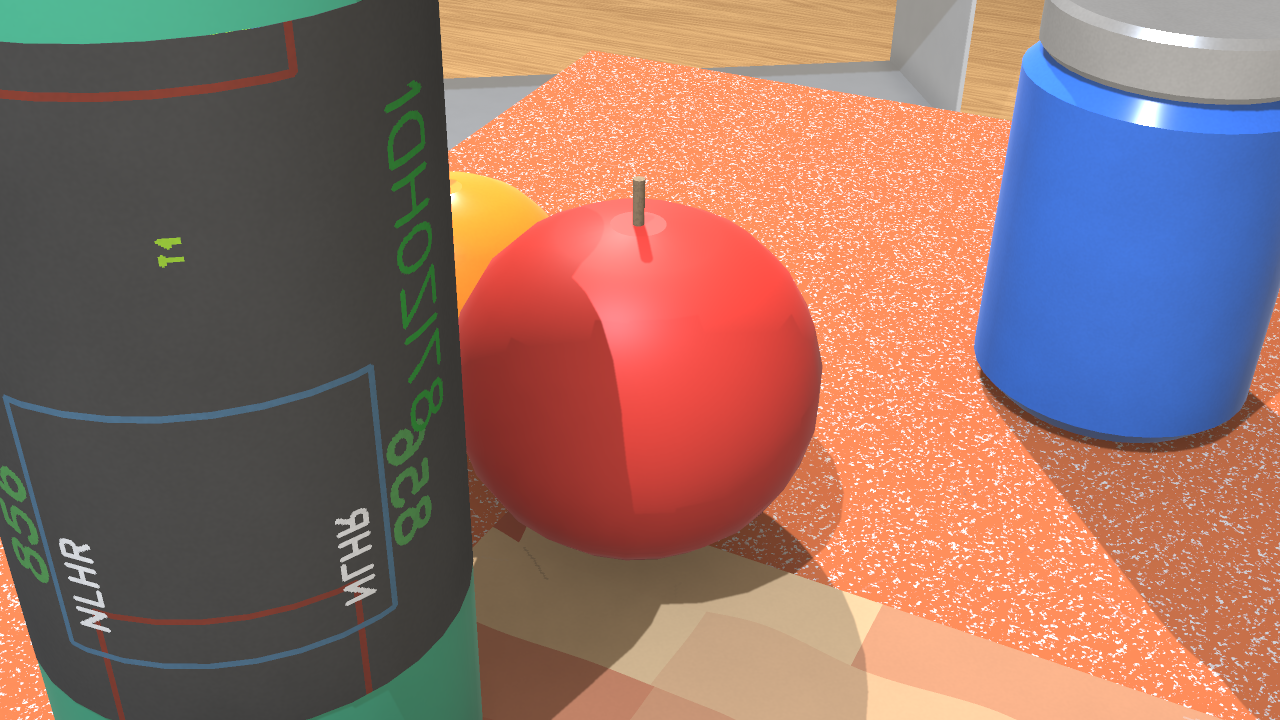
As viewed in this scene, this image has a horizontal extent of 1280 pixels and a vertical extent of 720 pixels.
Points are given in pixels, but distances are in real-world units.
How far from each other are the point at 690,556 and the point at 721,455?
1.90 inches

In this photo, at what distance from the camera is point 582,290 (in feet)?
0.89

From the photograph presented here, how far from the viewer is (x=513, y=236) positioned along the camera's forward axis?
1.095ft

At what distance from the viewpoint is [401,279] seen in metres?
0.19

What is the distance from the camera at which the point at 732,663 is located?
283mm

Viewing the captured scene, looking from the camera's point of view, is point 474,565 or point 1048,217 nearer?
point 474,565

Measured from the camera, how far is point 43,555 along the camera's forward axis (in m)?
0.20

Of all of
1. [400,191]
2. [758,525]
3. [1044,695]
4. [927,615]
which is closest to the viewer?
[400,191]

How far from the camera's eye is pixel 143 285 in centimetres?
17.0

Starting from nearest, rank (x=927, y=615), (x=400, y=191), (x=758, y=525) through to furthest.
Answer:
(x=400, y=191)
(x=927, y=615)
(x=758, y=525)

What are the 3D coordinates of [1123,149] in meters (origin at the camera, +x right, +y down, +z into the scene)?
(0.110, -0.048, 0.312)

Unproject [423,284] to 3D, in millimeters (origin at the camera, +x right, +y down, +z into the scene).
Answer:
(-31, -11, 198)

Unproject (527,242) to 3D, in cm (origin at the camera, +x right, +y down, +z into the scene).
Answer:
(-2.4, -2.5, 28.9)

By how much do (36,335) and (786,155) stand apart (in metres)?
0.36

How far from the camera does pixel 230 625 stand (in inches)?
7.92

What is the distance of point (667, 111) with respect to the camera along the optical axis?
543 mm

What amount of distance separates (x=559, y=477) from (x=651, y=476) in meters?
0.02

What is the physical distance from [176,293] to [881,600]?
182mm

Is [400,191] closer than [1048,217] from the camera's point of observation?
Yes

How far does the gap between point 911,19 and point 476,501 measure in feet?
5.33

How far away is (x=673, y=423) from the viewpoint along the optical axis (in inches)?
10.45

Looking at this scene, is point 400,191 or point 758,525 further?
point 758,525
